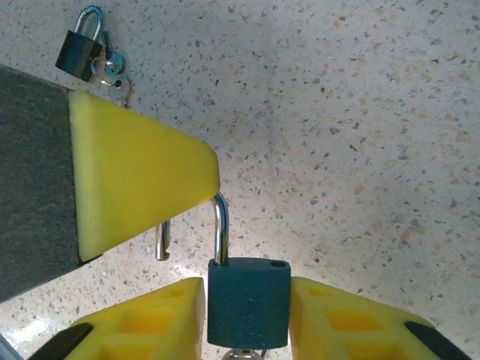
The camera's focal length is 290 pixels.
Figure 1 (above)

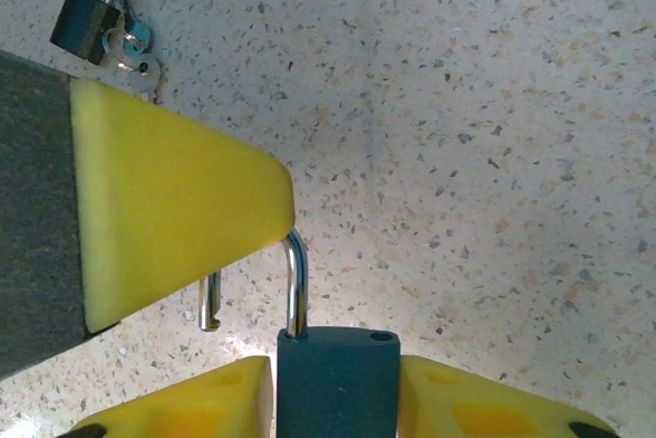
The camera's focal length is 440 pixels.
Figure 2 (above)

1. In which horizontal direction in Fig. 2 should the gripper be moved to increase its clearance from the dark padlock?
Right.
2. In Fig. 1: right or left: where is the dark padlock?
Left.
